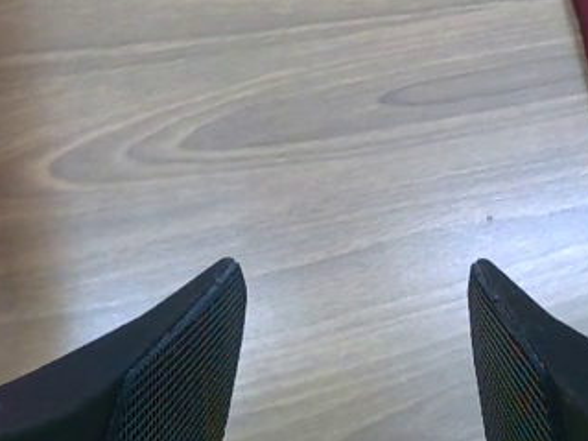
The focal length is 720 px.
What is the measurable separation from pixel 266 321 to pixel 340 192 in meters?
0.07

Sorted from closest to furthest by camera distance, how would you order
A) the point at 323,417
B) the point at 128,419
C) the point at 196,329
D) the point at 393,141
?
1. the point at 128,419
2. the point at 196,329
3. the point at 323,417
4. the point at 393,141

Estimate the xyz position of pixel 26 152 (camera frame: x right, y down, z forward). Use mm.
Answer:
(-117, -30, 332)

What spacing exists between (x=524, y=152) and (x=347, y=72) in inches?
3.71

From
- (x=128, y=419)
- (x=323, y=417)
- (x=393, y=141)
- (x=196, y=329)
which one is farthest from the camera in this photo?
(x=393, y=141)

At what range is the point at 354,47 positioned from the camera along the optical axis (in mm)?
348

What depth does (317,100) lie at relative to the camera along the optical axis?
342mm

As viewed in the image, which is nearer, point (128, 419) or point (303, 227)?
point (128, 419)

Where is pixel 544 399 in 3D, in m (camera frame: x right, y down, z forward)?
(0.028, 0.020, 0.079)

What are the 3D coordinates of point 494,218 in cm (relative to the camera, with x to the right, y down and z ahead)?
(9.5, -0.1, 33.3)

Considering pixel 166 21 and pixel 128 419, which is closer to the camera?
pixel 128 419

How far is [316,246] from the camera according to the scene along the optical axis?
32.8 centimetres

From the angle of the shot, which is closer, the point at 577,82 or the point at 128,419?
the point at 128,419

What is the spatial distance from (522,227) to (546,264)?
21 mm

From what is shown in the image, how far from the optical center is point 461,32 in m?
0.35

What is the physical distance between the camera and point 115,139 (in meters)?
0.34

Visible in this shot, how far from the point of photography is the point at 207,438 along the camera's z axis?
0.12 m

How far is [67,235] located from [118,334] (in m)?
0.23

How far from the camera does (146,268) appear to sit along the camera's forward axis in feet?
1.06

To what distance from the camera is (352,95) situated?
34.3cm

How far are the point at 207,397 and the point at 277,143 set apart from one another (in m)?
0.23

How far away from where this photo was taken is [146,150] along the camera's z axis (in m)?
0.33

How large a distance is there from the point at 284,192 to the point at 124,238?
73 millimetres
